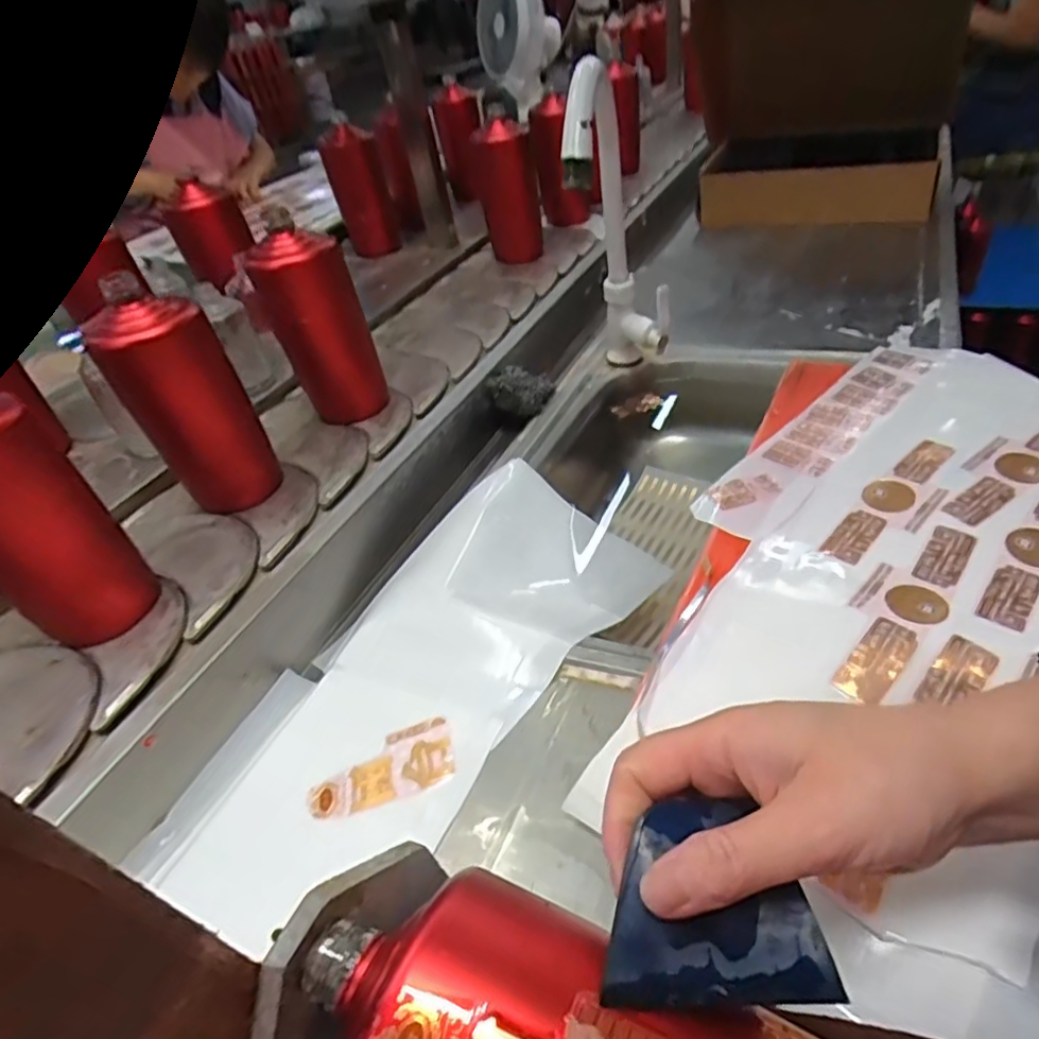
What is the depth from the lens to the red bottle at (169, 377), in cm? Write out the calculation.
Edges: (103, 277), (259, 505)
Physical size across the view ≈ 22.7 cm
Size in the image = √((259 − 103)² + (505 − 277)²) = 276 px
Focal length ≈ 660 px
Depth = focal length × physical size / size in the image = 660 × 22.7 / 276 = 54.3 cm
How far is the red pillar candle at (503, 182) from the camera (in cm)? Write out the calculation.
Edges: (493, 118), (522, 264)
Physical size across the view ≈ 21.5 cm
Size in the image = √((522 − 493)² + (264 − 118)²) = 149 px
Depth = focal length × physical size / size in the image = 660 × 21.5 / 149 = 95.2 cm
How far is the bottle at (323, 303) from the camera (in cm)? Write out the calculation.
Edges: (269, 208), (368, 419)
Physical size across the view ≈ 22.6 cm
Size in the image = √((368 − 269)² + (419 − 208)²) = 233 px
Depth = focal length × physical size / size in the image = 660 × 22.6 / 233 = 64.0 cm
